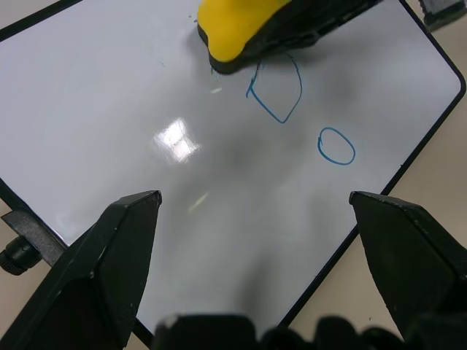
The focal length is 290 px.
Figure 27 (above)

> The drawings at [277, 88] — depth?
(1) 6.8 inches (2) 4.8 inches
(1) 6.8 inches
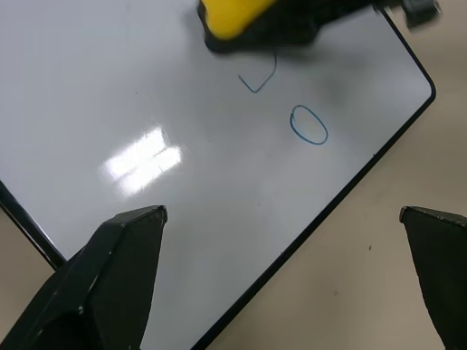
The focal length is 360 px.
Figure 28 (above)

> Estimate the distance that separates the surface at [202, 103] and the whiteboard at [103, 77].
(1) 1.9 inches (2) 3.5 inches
(1) 1.9 inches
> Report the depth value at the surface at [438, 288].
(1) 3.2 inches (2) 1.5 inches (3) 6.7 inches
(1) 3.2 inches
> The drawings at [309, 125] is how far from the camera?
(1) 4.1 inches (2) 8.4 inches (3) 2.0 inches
(2) 8.4 inches
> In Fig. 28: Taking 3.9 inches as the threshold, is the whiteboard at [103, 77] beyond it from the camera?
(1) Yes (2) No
(1) Yes
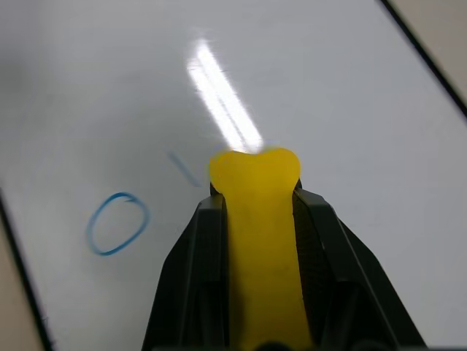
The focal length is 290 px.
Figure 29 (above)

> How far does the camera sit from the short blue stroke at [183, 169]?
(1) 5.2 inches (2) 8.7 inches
(1) 5.2 inches
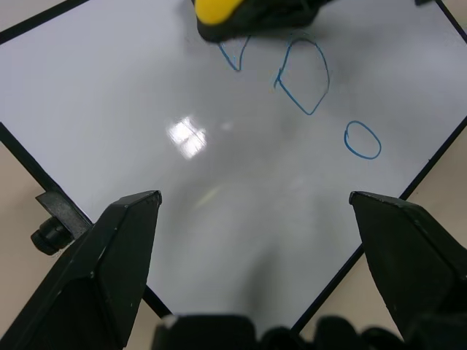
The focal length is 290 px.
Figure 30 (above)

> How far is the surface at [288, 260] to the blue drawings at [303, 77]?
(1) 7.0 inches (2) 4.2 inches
(2) 4.2 inches
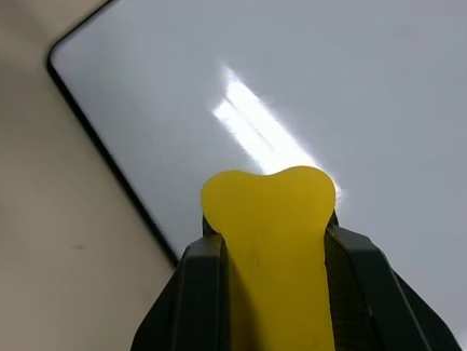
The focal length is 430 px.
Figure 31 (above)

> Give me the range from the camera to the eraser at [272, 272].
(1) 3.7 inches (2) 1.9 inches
(1) 3.7 inches
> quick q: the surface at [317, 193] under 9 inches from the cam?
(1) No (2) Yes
(2) Yes
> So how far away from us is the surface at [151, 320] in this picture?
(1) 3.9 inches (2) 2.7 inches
(2) 2.7 inches
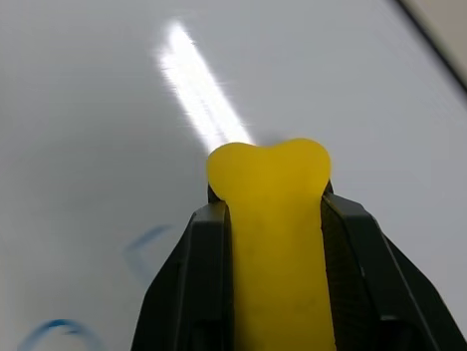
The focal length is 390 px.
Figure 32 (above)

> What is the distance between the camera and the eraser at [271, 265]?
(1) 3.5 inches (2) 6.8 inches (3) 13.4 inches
(1) 3.5 inches
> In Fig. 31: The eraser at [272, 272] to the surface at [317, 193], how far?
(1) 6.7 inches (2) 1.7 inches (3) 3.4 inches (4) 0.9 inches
(4) 0.9 inches
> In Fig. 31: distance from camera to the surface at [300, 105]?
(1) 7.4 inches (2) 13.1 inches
(1) 7.4 inches
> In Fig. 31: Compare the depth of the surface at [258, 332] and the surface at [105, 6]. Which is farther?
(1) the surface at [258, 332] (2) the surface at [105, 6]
(2) the surface at [105, 6]
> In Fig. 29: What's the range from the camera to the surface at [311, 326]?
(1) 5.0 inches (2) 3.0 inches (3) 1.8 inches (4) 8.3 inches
(2) 3.0 inches
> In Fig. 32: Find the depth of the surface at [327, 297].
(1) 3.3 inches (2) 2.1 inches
(1) 3.3 inches
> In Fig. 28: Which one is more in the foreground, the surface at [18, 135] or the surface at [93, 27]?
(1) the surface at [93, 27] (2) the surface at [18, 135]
(2) the surface at [18, 135]
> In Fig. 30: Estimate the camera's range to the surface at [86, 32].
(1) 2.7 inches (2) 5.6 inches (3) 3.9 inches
(2) 5.6 inches
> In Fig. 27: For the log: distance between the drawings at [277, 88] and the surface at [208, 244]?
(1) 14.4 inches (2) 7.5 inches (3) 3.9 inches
(3) 3.9 inches
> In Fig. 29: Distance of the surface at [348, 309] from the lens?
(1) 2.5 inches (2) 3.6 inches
(1) 2.5 inches
